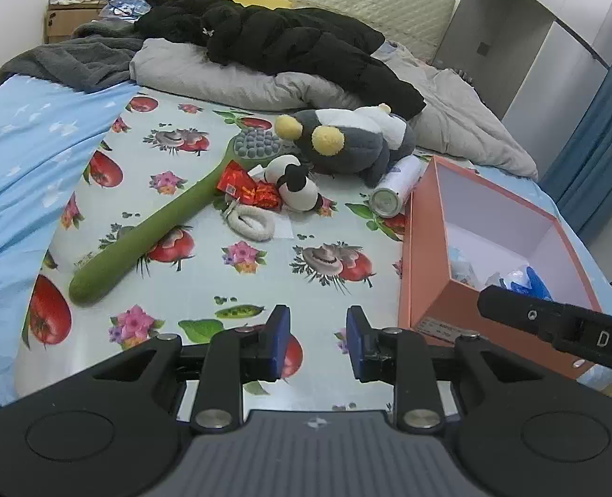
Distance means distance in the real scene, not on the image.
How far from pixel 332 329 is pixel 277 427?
1.173 feet

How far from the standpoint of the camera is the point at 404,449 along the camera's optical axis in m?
0.051

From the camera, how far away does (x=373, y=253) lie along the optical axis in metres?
0.533

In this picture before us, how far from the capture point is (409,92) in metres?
0.763

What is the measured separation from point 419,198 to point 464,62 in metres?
2.023

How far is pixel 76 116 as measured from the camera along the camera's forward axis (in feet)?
1.808

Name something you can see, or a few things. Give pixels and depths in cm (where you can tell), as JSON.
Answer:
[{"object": "small panda plush", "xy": [296, 184], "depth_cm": 50.0}, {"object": "white fluffy ring", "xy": [254, 224]}, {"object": "green massage stick", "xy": [155, 224], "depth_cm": 40.9}, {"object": "white can", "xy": [395, 189], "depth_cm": 58.7}, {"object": "big grey penguin plush", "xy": [353, 139], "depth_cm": 57.3}, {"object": "light blue cover", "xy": [4, 172]}]

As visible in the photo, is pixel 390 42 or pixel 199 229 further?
pixel 390 42

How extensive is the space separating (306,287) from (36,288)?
1.038ft

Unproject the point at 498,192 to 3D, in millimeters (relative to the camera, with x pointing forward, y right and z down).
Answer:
(592, 364, -104)

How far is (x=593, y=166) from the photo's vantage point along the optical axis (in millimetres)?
1801

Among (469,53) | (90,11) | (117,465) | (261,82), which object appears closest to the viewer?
(117,465)

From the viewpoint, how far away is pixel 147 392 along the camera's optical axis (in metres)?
0.065

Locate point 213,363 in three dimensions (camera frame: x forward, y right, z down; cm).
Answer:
(8.1, -2.3, 2.8)

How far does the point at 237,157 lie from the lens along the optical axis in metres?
0.550

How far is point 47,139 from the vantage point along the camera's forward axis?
47.8 centimetres

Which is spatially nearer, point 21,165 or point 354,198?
point 21,165

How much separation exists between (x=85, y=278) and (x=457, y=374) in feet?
1.180
